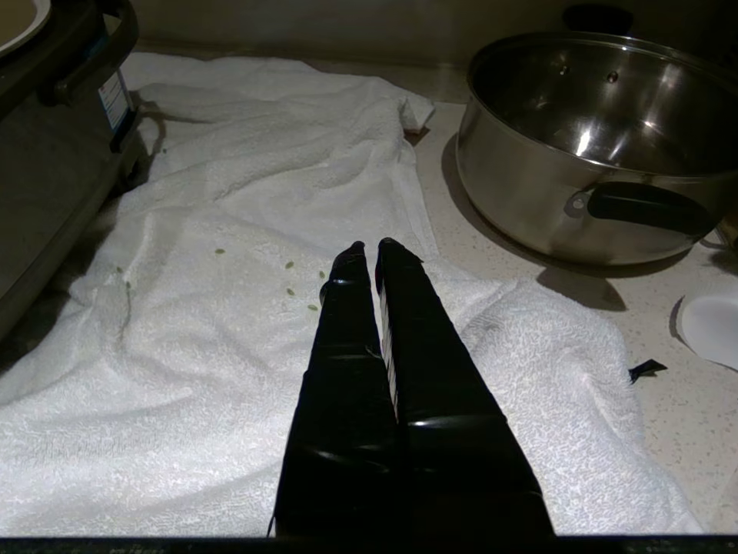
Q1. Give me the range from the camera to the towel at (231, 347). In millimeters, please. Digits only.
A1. 351

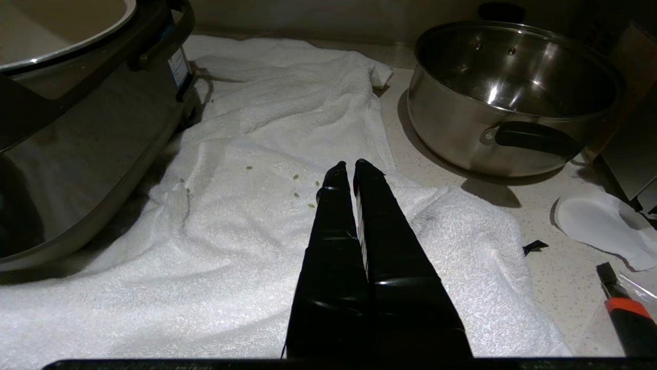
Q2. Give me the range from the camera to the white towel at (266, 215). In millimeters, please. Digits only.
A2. 373

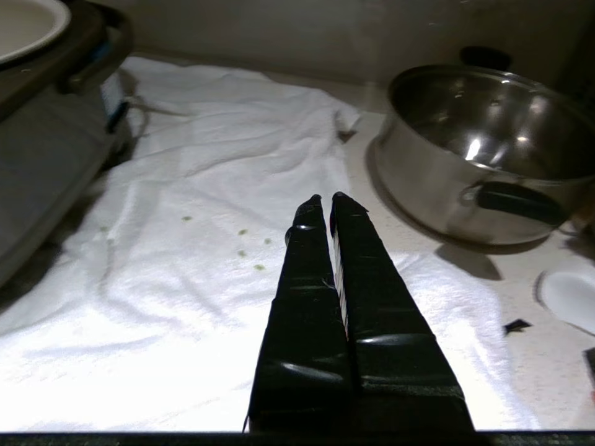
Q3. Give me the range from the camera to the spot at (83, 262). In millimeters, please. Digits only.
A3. 367

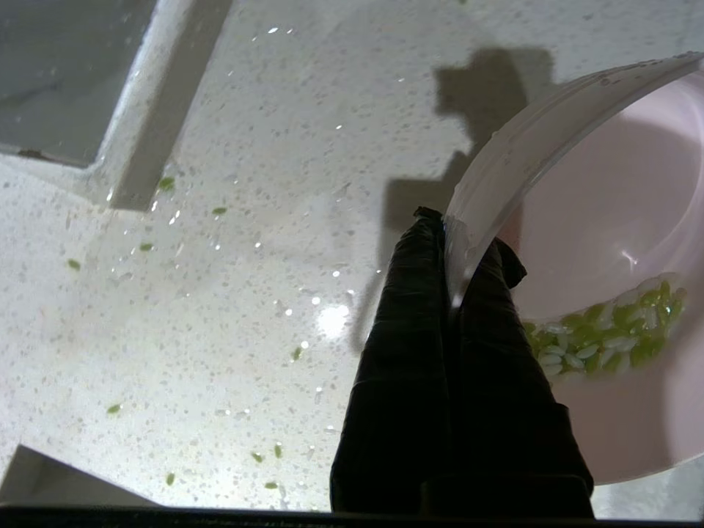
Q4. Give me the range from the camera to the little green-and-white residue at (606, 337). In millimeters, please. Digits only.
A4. 162

